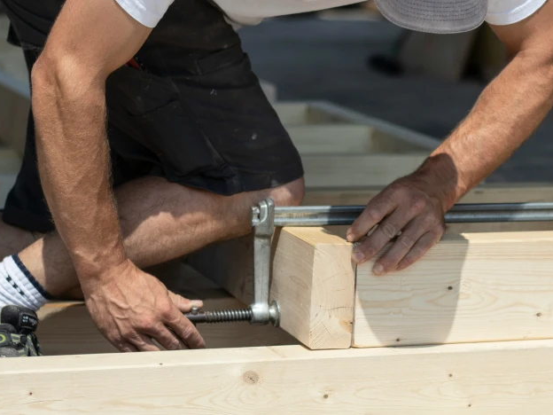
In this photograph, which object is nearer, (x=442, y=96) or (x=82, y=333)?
(x=82, y=333)

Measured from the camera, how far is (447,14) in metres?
3.29

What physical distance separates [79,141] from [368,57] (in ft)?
60.7

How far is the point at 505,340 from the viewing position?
404 centimetres

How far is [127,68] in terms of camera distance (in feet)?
14.5

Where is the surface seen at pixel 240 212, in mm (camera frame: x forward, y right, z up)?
(4497, -85, -12)

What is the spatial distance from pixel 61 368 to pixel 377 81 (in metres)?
14.9

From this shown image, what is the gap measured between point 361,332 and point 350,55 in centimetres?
1884

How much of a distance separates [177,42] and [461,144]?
2.29ft

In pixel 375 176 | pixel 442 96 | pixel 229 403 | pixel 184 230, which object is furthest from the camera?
pixel 442 96

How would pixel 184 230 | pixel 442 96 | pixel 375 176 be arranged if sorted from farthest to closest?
pixel 442 96 → pixel 375 176 → pixel 184 230

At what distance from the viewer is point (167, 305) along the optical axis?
13.2 feet

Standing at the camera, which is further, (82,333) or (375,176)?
(375,176)

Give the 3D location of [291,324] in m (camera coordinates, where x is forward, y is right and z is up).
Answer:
(4.03, 0.03, -0.25)

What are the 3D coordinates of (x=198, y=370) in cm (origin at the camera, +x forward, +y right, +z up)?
(368, -15, -31)

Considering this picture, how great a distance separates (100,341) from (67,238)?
788mm

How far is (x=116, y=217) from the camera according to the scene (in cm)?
396

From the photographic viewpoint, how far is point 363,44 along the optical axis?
2502 centimetres

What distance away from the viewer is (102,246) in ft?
12.7

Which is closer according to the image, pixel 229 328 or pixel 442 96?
pixel 229 328

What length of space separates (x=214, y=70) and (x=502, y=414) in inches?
43.9

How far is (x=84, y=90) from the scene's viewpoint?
3.64 meters

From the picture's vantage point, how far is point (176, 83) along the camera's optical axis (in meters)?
4.47
